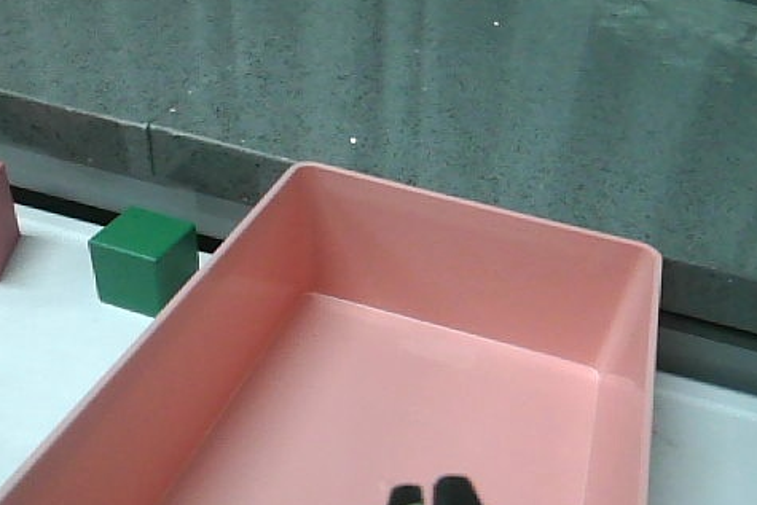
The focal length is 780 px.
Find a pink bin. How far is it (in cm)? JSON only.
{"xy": [381, 333], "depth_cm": 53.6}
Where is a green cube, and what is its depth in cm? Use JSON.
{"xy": [144, 257], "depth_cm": 50.2}
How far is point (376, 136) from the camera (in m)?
0.569
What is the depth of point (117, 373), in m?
0.347
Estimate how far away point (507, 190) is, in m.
0.536
